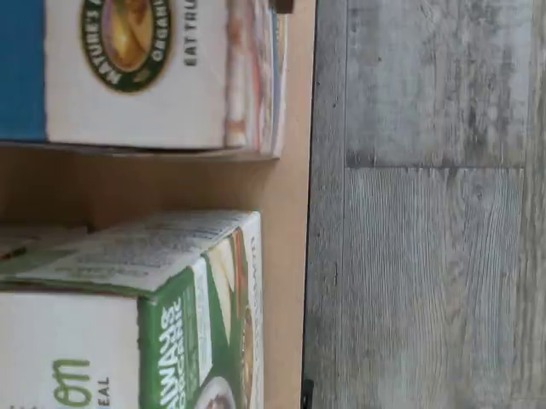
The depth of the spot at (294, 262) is 33 cm.
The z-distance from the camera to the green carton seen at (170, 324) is 13 cm.
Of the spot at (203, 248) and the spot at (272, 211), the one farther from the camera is the spot at (272, 211).
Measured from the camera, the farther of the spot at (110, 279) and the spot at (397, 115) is the spot at (397, 115).
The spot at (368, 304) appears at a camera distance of 40 cm.
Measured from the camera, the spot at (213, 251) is 19 cm away.
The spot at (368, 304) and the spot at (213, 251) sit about 25 cm from each other.
